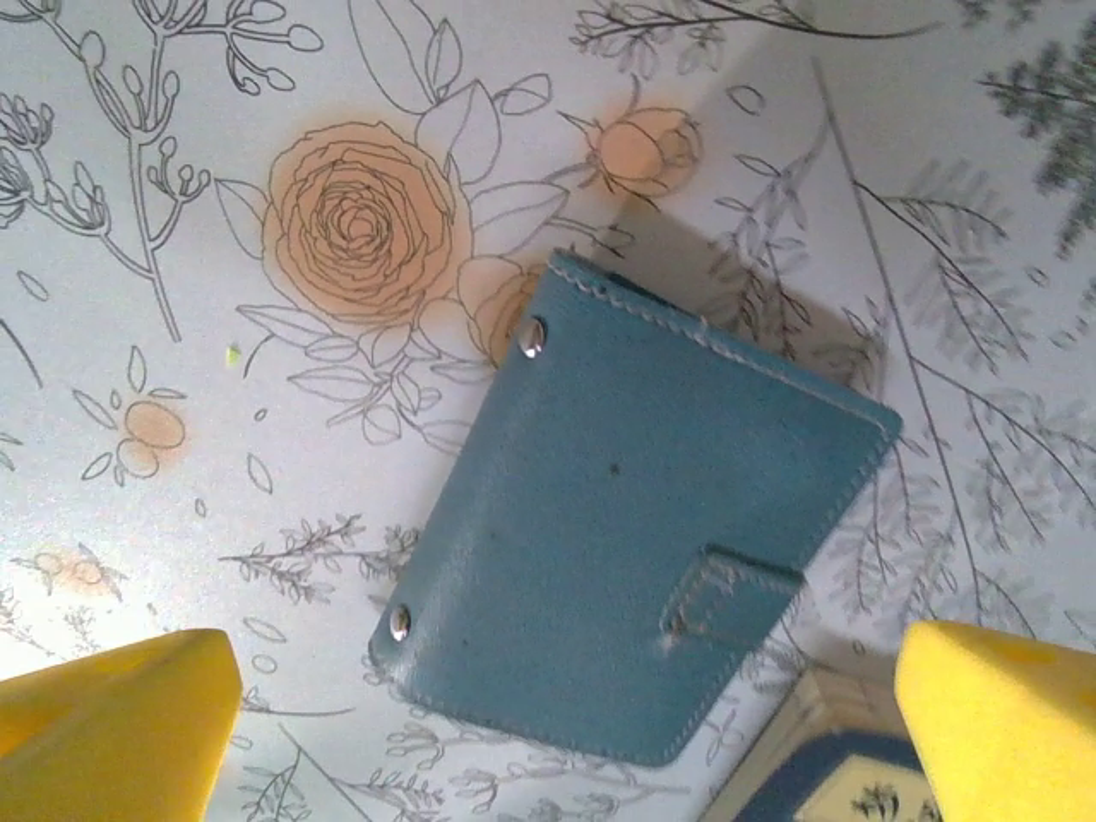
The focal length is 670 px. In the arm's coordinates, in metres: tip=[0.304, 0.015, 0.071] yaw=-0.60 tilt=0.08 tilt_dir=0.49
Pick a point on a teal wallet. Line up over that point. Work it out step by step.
Teal wallet: at (634, 565)
Spot straight below the gripper: (556, 506)
Gap right in the picture ≈ 0.016 m
Gap up in the picture ≈ -0.015 m
Picture right, in the arm's axes = (cos(yaw), sin(yaw)) = (cos(-0.60), sin(-0.60)) = (0.825, -0.565)
Picture up, in the arm's axes = (-sin(yaw), cos(yaw)) = (0.565, 0.825)
Move = gap right × picture right + gap up × picture up = 0.016 × (0.825, -0.565) + (-0.015) × (0.565, 0.825) = (0.005, -0.021) m
Goal = tip + move = (0.304, 0.015) + (0.005, -0.021) = (0.309, -0.006) m
Distance to move = √(0.005² + (-0.021)²) = 0.022 m
Lined up before the move (within 0.02 m)? 0.022 ≥ 0.02, so no
